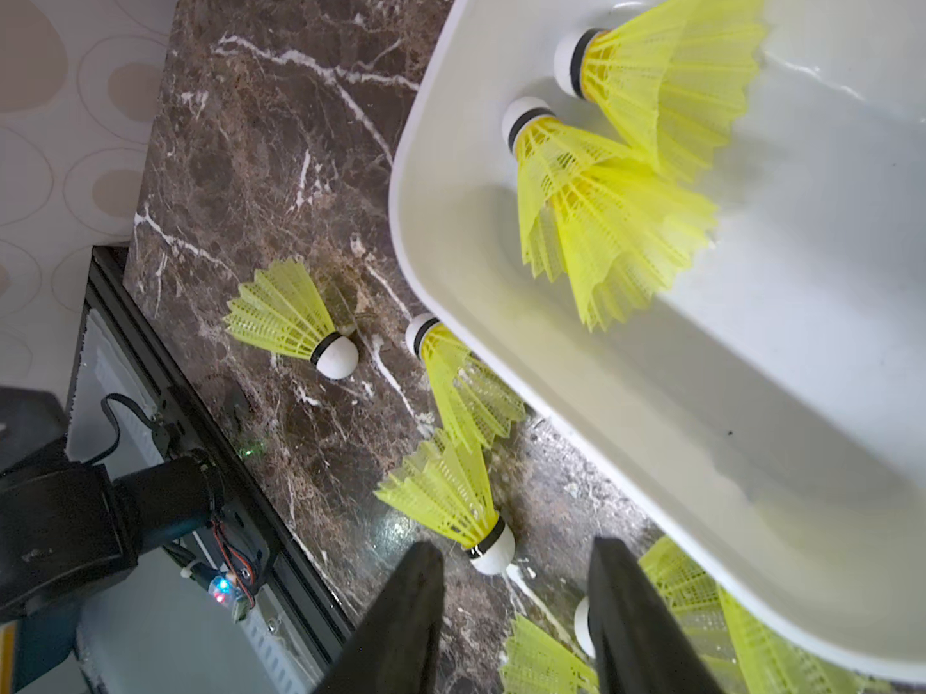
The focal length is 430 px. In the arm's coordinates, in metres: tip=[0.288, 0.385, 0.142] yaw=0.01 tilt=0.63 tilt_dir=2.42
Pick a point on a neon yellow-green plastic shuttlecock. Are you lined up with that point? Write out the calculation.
Neon yellow-green plastic shuttlecock: at (477, 403)
Going straight down, the gripper lands at: (605, 462)
Offset right in the image ≈ -0.074 m
Offset up in the image ≈ 0.004 m
Image right, in the arm's axes = (cos(yaw), sin(yaw)) = (cos(0.01), sin(0.01)) = (1.000, 0.010)
Image up, in the arm's axes = (-sin(yaw), cos(yaw)) = (-0.010, 1.000)
Move = offset right · image right + offset up · image up = -0.074 · (1.000, 0.010) + 0.004 · (-0.010, 1.000) = (-0.074, 0.003) m
New position = tip + move = (0.288, 0.385) + (-0.074, 0.003) = (0.214, 0.388) m
Distance to move = √((-0.074)² + 0.003²) = 0.074 m
Lined up (within 0.02 m)? 0.074 ≥ 0.02, so no
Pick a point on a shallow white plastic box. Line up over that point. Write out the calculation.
Shallow white plastic box: at (857, 410)
Going straight down, the gripper lands at: (605, 462)
Offset right in the image ≈ 0.081 m
Offset up in the image ≈ 0.012 m
Image right, in the arm's axes = (cos(yaw), sin(yaw)) = (cos(0.01), sin(0.01)) = (1.000, 0.010)
Image up, in the arm's axes = (-sin(yaw), cos(yaw)) = (-0.010, 1.000)
Move = offset right · image right + offset up · image up = 0.081 · (1.000, 0.010) + 0.012 · (-0.010, 1.000) = (0.081, 0.013) m
New position = tip + move = (0.288, 0.385) + (0.081, 0.013) = (0.369, 0.398) m
Distance to move = √(0.081² + 0.013²) = 0.082 m
Already lined up (within 0.02 m)? 0.082 ≥ 0.02, so no
